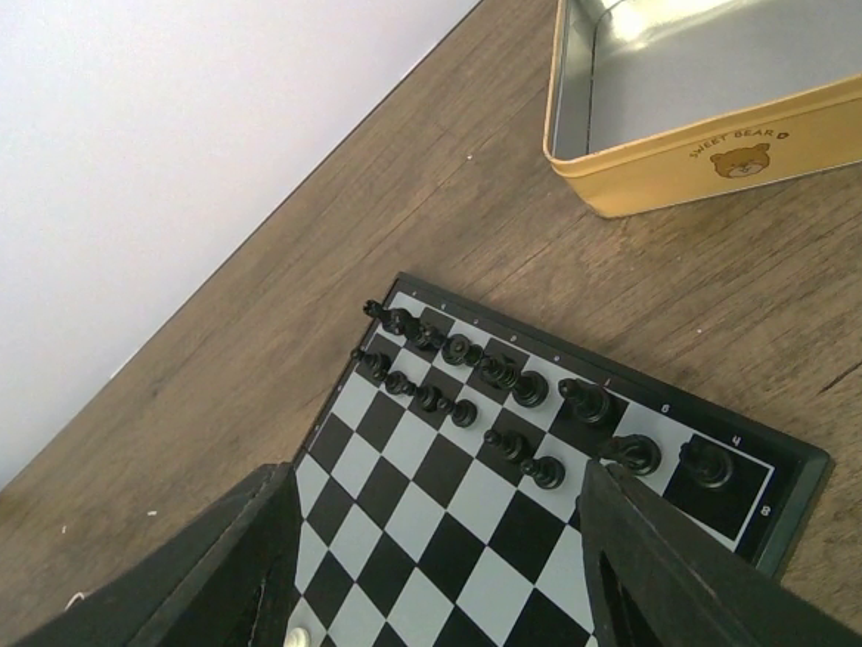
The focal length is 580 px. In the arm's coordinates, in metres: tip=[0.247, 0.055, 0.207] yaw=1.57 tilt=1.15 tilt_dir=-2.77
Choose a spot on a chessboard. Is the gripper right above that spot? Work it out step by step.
Chessboard: at (464, 421)
Spot straight below the gripper: (755, 599)
Offset right in the image ≈ -0.120 m
Offset up in the image ≈ 0.093 m
Image right, in the arm's axes = (cos(yaw), sin(yaw)) = (cos(1.57), sin(1.57)) = (0.001, 1.000)
Image up, in the arm's axes = (-sin(yaw), cos(yaw)) = (-1.000, 0.001)
Move = offset right · image right + offset up · image up = -0.120 · (0.001, 1.000) + 0.093 · (-1.000, 0.001) = (-0.093, -0.120) m
Target = tip + move = (0.247, 0.055) + (-0.093, -0.120) = (0.154, -0.065) m
Length of the move = √((-0.093)² + (-0.120)²) = 0.152 m
Lined up (within 0.02 m)? 0.152 ≥ 0.02, so no
